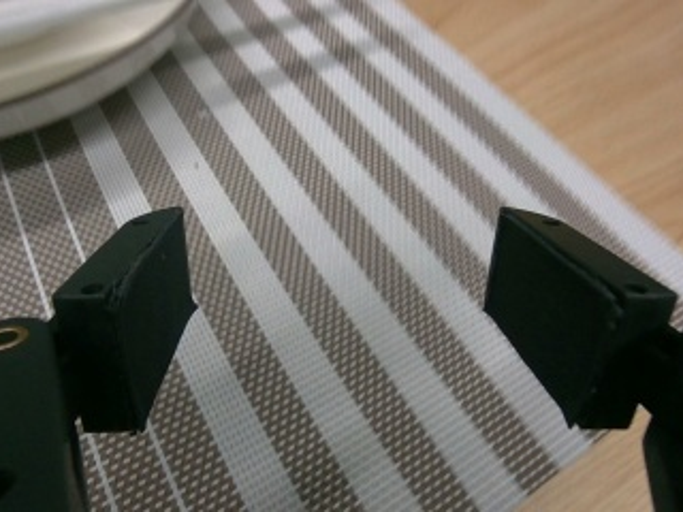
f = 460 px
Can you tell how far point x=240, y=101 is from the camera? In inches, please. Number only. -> 6.6
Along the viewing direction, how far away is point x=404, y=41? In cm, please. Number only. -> 19.8
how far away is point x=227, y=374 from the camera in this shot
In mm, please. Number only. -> 116
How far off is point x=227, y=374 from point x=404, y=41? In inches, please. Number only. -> 6.2
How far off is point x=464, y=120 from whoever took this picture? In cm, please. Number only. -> 17.5
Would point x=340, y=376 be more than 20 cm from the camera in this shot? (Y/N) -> N
